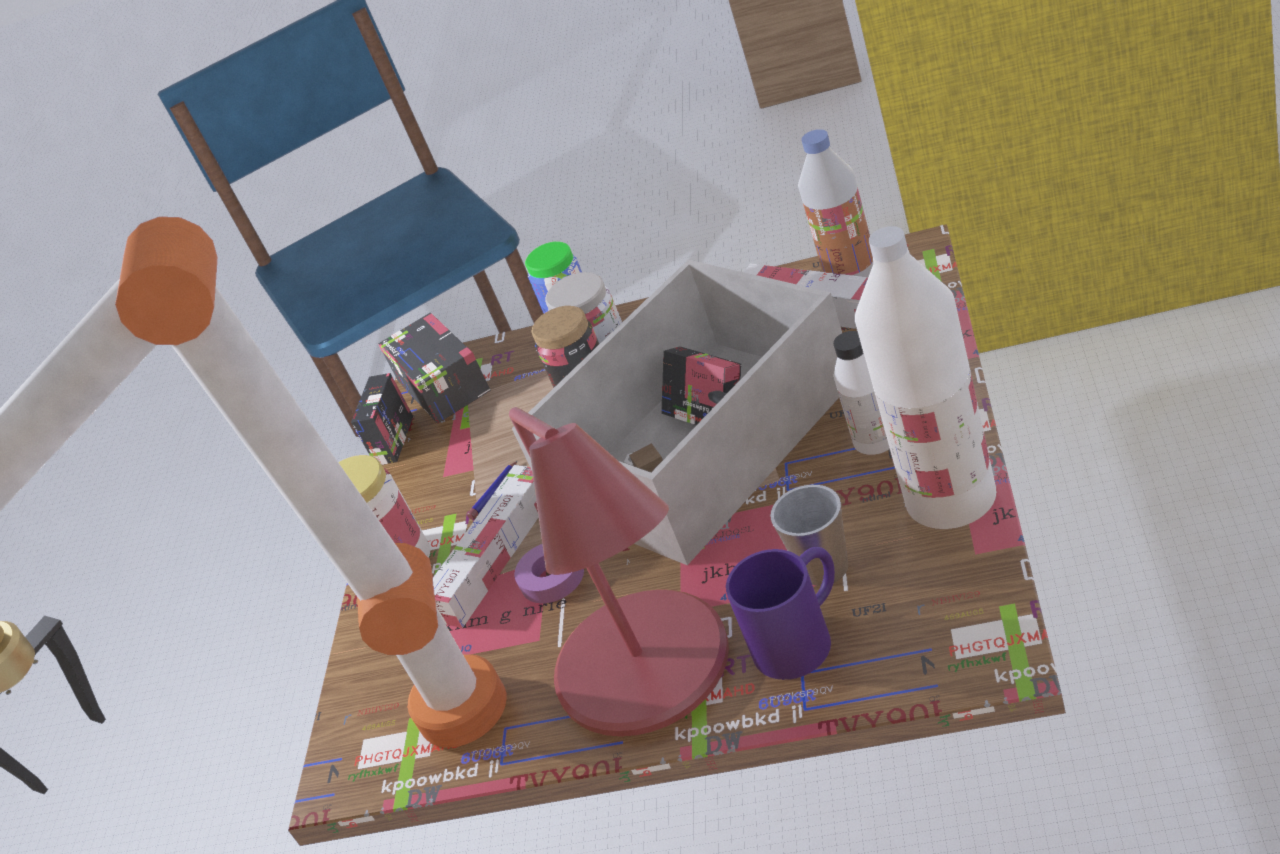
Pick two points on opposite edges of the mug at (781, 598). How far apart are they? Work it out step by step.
Physical size ≈ 11.7 cm
Endpoints: (779, 549), (785, 679)
Size in the image = sqrt((785 - 779)^2 + (679 - 549)^2) = 130 px
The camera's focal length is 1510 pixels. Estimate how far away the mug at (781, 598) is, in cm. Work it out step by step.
Depth = focal length * physical size / size in the image = 1510 * 11.7 / 130 = 135.9 cm
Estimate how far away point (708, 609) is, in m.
1.431
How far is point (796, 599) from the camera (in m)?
1.307
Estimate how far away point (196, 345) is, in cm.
113.8
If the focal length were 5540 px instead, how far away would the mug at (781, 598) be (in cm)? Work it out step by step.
Depth = focal length * physical size / size in the image = 5540 * 11.7 / 130 = 498.6 cm
